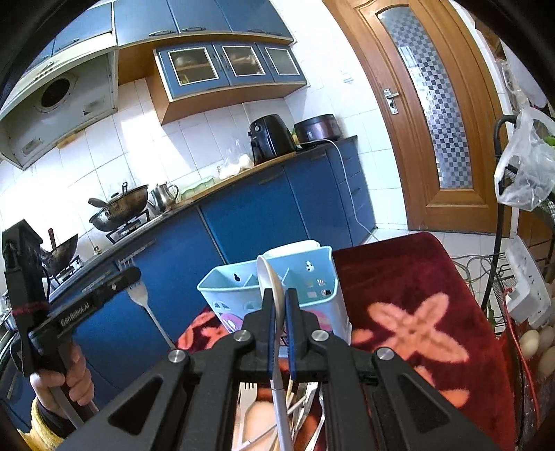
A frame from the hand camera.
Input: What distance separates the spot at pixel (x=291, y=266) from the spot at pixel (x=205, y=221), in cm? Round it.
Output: Approximately 59 cm.
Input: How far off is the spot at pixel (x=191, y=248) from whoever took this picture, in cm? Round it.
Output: Depth: 76 cm.
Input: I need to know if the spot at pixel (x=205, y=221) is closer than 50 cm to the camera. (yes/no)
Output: no
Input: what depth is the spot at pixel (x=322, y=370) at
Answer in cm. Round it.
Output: It's roughly 6 cm from the lens.
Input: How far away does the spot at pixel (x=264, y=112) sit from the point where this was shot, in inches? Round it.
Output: That's 58 in.
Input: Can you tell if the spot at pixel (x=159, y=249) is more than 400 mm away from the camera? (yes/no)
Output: yes
